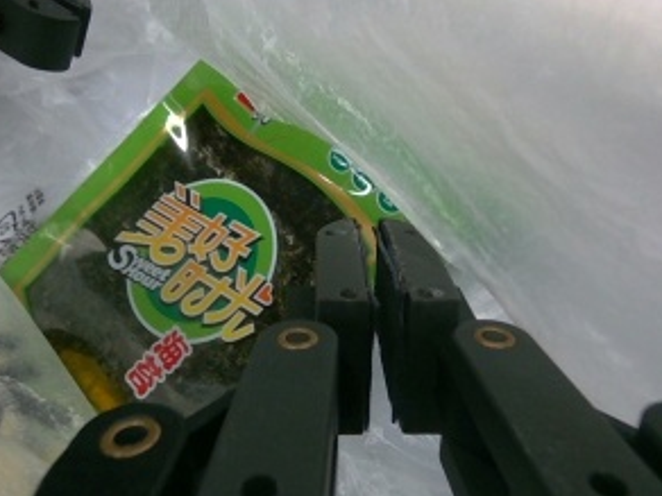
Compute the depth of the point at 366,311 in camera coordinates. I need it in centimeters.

It's roughly 7.7 centimeters from the lens.

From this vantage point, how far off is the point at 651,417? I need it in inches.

It's about 2.3 inches away.

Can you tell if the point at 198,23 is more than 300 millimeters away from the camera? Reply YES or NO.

NO

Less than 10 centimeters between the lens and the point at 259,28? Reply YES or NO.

NO

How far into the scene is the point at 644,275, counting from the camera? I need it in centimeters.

Close to 12.7 centimeters.

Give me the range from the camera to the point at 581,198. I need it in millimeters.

138 millimeters or so.

